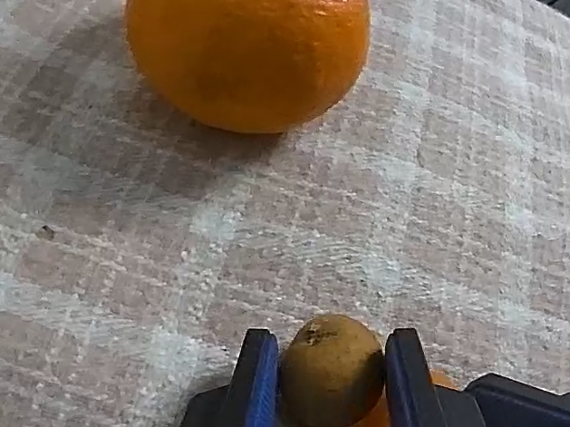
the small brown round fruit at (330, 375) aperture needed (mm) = 23
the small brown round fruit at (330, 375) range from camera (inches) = 4.7
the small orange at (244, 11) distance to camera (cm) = 13.1
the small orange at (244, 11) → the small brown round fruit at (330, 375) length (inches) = 3.5
